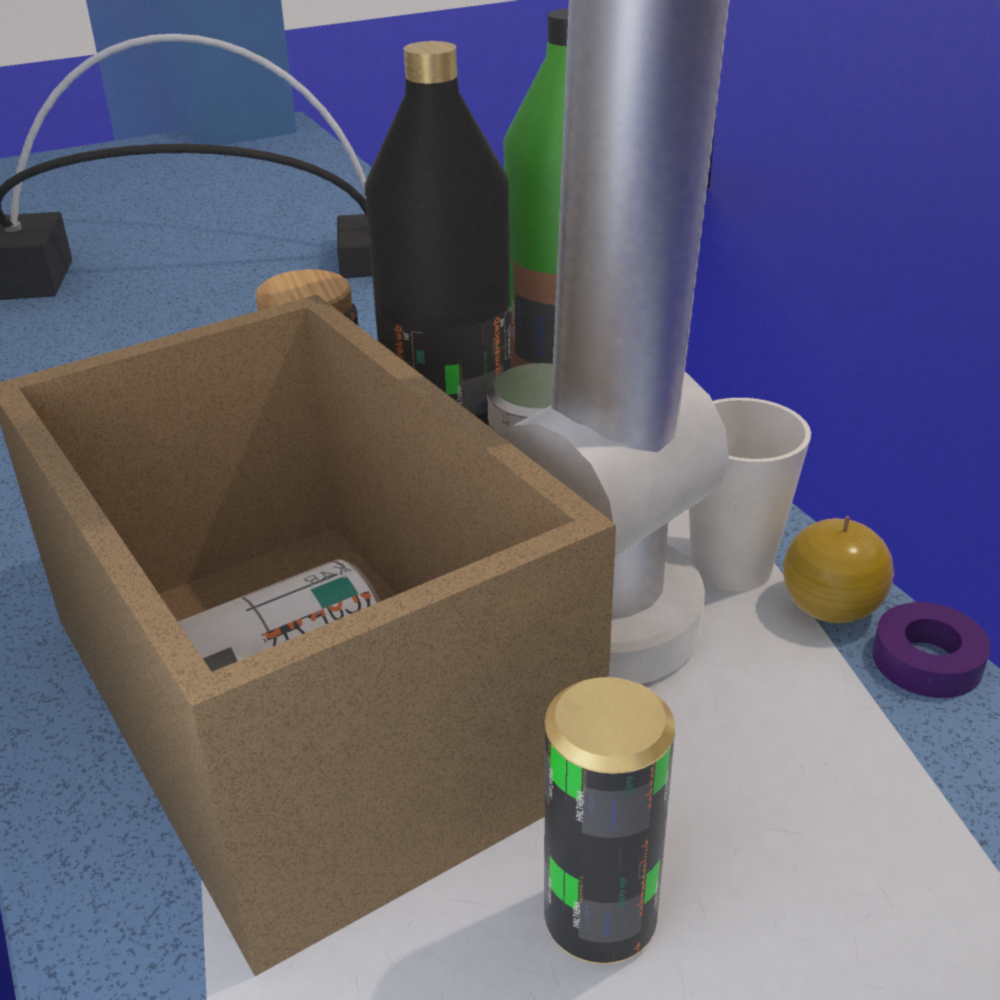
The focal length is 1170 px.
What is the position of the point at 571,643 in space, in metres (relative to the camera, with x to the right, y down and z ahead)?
(0.033, 0.067, 0.545)

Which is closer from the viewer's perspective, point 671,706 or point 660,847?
point 660,847

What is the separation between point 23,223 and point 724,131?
2.90 meters

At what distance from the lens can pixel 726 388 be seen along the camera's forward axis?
231.6 cm

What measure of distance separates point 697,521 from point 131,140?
3.695 ft

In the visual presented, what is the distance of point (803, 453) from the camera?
69.5cm

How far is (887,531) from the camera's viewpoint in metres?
1.92

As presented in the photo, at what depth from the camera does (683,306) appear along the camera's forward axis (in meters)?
0.57

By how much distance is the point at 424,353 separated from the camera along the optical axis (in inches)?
28.79

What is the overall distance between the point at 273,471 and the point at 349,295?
5.16 inches

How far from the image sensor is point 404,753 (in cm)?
51.5

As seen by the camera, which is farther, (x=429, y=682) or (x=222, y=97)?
(x=222, y=97)

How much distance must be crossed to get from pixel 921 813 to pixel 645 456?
23.1cm

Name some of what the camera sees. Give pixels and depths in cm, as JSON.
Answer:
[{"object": "can", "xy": [605, 816], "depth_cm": 47.1}]

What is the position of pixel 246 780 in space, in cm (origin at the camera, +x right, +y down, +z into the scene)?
(-10.2, 11.2, 46.7)

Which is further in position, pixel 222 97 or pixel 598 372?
pixel 222 97

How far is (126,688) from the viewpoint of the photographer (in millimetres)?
573

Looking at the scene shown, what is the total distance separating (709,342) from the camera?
248.1cm
